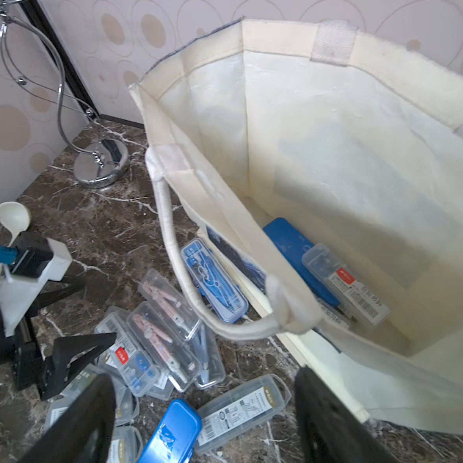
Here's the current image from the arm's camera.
Tell me how much farther the gripper must advance to line up with the blue case at column 292, row 245.
(A) 56 cm
(B) 31 cm
(C) 101 cm

B

Determine the left-right offset of the blue case at column 292, row 245 from the fingertips.
(A) left 14 cm
(B) right 14 cm

B

